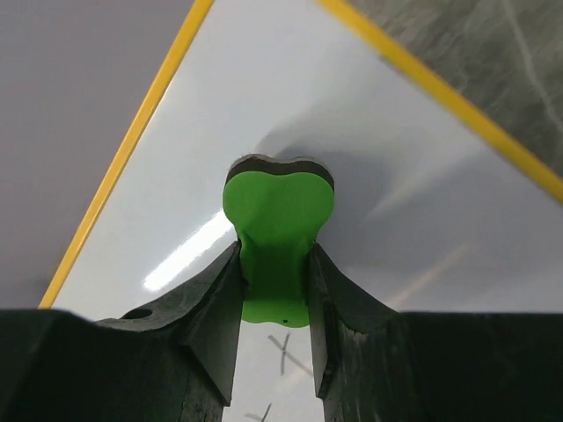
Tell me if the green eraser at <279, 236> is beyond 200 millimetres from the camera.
nope
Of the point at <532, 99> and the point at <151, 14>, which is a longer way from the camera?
the point at <151, 14>
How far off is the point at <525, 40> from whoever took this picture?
192 millimetres
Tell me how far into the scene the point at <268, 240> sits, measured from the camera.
121 millimetres
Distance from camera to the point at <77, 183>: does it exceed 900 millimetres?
nope
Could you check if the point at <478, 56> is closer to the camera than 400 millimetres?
yep
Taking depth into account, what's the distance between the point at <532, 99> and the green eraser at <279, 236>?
173 millimetres
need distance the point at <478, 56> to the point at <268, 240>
180 millimetres
